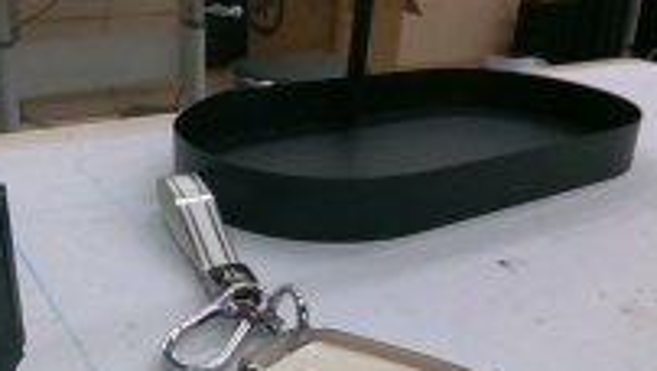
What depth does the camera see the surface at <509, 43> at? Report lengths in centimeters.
About 338.8 cm.
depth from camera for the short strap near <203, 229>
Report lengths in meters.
Roughly 0.280 m.
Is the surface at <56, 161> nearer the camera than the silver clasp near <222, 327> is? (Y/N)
N.
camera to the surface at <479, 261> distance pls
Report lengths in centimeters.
30.0 cm, roughly.
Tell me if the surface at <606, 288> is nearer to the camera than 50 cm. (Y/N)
Y.
